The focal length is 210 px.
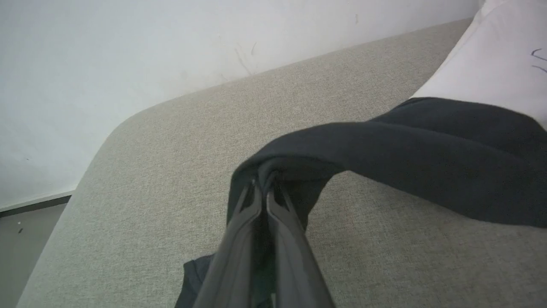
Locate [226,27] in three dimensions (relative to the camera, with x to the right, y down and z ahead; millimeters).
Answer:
(-96, -256, 447)

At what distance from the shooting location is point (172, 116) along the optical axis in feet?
1.167

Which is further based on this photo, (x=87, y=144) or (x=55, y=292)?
(x=87, y=144)

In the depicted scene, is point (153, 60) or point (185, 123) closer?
point (185, 123)

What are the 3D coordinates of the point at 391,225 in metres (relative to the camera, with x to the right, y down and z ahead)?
(0.085, 0.056, 0.149)

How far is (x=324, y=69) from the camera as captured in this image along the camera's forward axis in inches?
12.31

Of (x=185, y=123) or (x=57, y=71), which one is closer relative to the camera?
(x=185, y=123)

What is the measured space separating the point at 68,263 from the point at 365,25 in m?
0.626

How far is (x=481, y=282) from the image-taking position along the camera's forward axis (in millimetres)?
119

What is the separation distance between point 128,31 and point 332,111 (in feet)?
1.563

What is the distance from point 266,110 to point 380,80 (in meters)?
0.144

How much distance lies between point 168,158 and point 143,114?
0.185 meters

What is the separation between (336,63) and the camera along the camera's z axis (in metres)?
0.316

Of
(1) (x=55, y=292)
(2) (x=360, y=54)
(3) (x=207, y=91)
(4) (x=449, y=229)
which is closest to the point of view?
(4) (x=449, y=229)

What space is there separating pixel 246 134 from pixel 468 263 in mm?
220

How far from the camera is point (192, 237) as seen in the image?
18.8cm

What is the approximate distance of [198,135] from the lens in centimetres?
28.7

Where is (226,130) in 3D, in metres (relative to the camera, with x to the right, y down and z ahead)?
(-0.058, -0.022, 0.273)

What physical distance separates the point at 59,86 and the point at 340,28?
28.20 inches

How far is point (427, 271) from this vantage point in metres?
0.129

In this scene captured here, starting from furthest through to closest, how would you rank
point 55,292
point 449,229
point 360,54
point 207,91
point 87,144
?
point 87,144
point 207,91
point 360,54
point 55,292
point 449,229

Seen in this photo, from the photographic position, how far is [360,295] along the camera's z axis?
0.132 metres

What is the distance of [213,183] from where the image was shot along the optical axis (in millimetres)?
219
